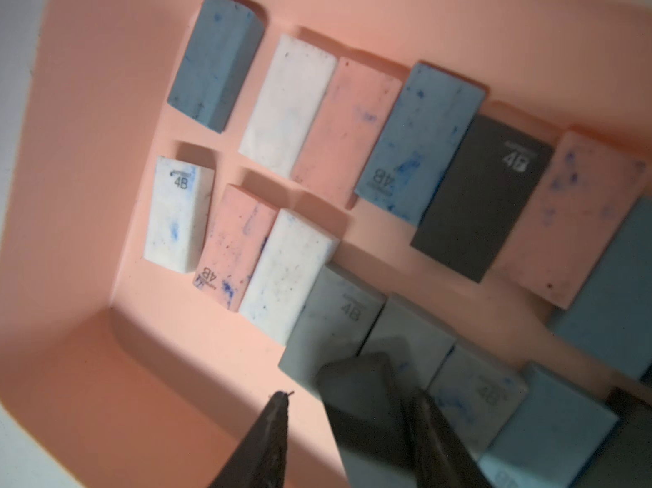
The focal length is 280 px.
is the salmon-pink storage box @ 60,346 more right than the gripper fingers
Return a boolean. False
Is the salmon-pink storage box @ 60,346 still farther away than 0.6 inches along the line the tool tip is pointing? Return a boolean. True
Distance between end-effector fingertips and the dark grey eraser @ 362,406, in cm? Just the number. 0.8
